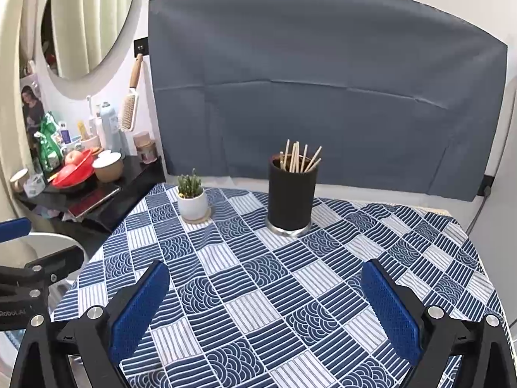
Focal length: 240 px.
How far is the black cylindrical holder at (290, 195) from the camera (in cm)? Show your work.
Physical size: about 9.9 cm
Opposite edges: (268, 193), (313, 196)
Apparent size = sqrt((313 - 268)^2 + (196 - 193)^2) = 45 px
Distance from the camera = focal length * physical size / apparent size = 240 * 9.9 / 45 = 52.8 cm
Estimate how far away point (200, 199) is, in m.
0.56
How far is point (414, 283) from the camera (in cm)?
40.5
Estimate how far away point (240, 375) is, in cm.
27.9
